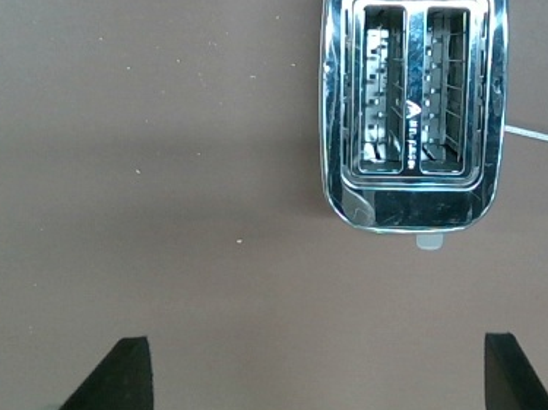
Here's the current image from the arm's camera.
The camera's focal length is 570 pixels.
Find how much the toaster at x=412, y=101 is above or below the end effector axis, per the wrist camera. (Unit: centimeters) For the arm to point straight at the toaster at x=412, y=101, its up/down shift in the gripper's own frame is 5.5 centimetres up.
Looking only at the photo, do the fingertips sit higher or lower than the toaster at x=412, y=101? The fingertips are lower in the photo.
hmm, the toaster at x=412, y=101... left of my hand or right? The toaster at x=412, y=101 lies to the gripper's right.
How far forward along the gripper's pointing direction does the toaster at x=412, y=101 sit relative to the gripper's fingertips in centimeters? The fingertips would come level with the toaster at x=412, y=101 after a forward move of 31.3 centimetres.
